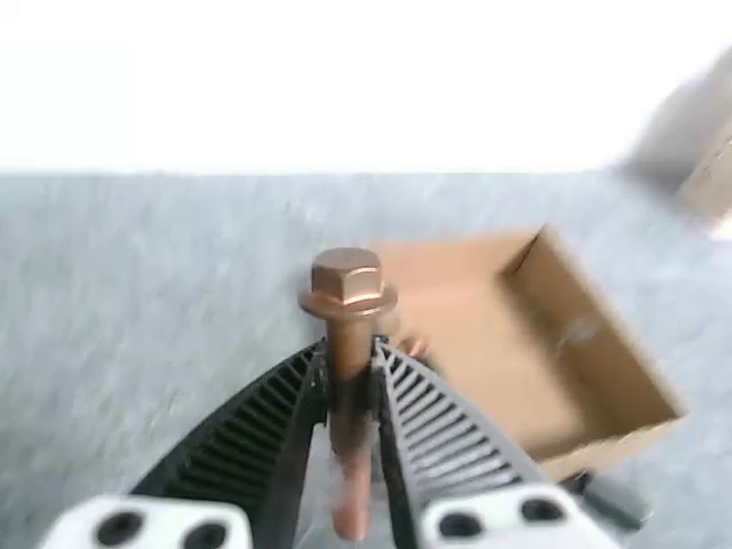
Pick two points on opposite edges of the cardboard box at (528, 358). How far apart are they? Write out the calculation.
True span ≈ 16.6 cm
Endpoints: (438, 243), (609, 462)
Apparent span = sqrt((609 - 438)^2 + (462 - 243)^2) = 278 px
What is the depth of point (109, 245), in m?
0.364
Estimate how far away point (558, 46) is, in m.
0.454
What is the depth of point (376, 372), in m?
0.115
